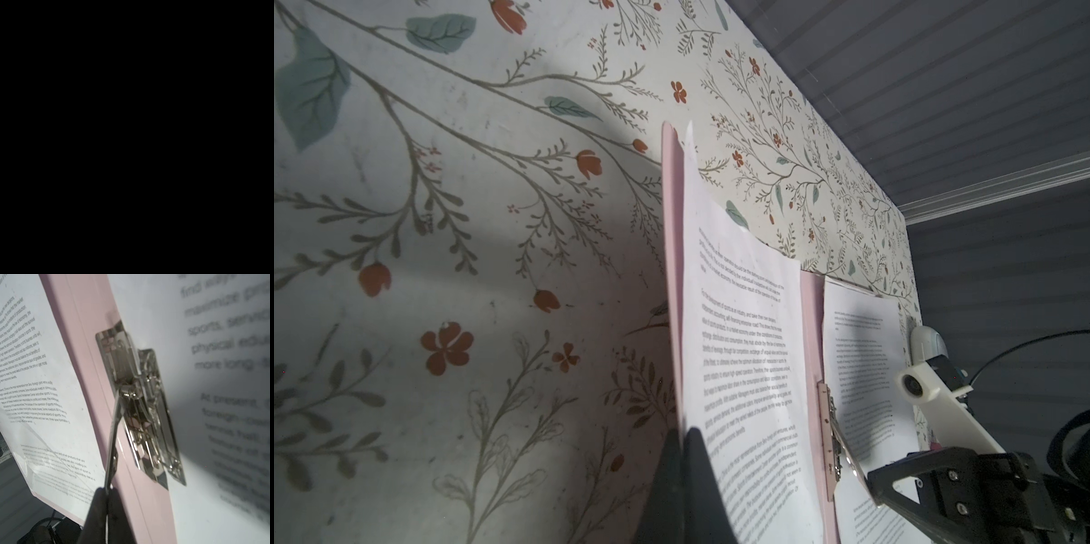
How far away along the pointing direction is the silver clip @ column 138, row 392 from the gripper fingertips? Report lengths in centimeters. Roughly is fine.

2 centimetres

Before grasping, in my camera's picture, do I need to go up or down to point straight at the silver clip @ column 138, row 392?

up

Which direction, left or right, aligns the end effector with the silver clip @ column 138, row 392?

right

